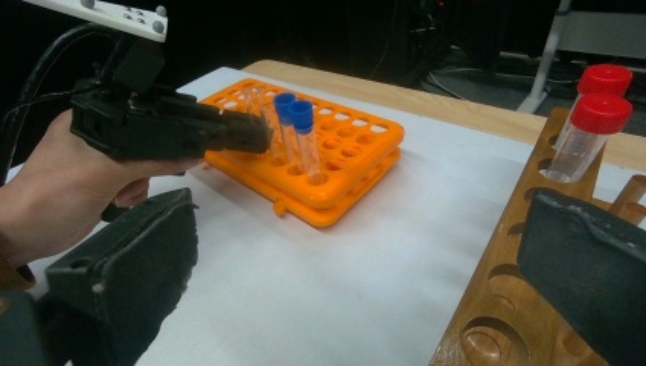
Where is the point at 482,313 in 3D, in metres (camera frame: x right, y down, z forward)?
(0.065, 0.053, 0.134)

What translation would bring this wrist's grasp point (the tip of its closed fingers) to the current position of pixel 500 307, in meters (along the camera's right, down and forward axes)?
(0.064, 0.044, 0.022)

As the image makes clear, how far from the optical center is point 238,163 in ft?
1.039

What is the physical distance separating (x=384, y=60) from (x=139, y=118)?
150.0 cm

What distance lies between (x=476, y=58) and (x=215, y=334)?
5.995 feet

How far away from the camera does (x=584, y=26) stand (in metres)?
1.289

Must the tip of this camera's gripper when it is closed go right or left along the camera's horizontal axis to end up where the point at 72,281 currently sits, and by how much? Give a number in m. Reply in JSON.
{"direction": "left", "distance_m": 0.050}

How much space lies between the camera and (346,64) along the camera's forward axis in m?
1.587

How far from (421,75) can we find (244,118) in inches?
68.44

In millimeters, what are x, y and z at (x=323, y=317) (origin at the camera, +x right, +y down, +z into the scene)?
(1, 94, 229)

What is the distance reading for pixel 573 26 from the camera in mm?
1309

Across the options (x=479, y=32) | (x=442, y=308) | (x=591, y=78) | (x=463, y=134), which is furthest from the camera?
(x=479, y=32)

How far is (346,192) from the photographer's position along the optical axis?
268mm

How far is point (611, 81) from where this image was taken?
0.560 feet

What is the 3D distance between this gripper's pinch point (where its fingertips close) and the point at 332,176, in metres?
0.156

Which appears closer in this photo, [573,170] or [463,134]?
[573,170]

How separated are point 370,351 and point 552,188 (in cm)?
14.4

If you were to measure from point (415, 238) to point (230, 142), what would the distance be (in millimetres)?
169

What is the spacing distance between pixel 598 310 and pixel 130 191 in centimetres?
27.4

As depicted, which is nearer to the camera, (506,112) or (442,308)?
(442,308)

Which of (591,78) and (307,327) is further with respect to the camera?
(307,327)

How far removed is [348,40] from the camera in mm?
1505

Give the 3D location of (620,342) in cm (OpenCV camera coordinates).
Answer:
(5.6, 3.0, 6.2)

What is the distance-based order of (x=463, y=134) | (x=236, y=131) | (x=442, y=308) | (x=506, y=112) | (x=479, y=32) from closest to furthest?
(x=442, y=308) < (x=236, y=131) < (x=463, y=134) < (x=506, y=112) < (x=479, y=32)

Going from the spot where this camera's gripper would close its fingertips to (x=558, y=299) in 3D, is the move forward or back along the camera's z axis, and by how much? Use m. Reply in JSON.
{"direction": "back", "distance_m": 0.038}

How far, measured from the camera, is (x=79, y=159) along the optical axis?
0.212 metres

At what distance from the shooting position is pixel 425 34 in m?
1.722
